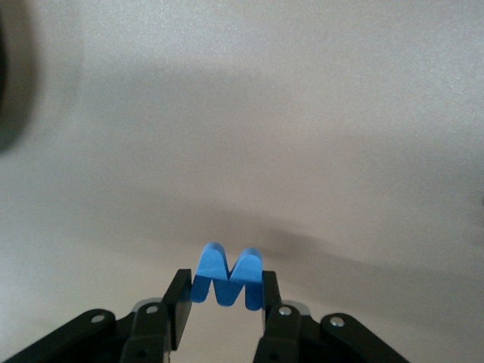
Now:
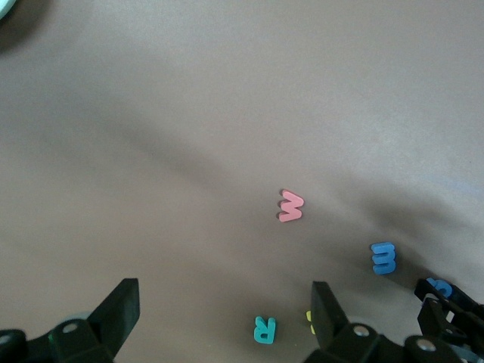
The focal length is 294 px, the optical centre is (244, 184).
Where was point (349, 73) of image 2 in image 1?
out of view
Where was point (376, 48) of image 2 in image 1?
out of view
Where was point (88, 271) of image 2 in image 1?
out of view
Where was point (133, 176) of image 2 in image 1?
[140, 222]
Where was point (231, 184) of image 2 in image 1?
[311, 193]
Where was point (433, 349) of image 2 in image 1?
on the gripper
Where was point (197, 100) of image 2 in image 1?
[199, 51]
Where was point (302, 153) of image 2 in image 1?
[451, 80]
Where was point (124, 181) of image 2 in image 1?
[130, 234]
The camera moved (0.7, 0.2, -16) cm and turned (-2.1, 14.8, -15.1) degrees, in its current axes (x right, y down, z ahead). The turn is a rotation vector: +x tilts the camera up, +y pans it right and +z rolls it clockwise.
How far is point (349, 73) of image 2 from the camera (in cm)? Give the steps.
In image 1: out of view, so can't triangulate
Depth ≈ 29.3 cm
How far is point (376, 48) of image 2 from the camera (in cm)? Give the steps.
In image 1: out of view, so can't triangulate
Depth ≈ 28.7 cm
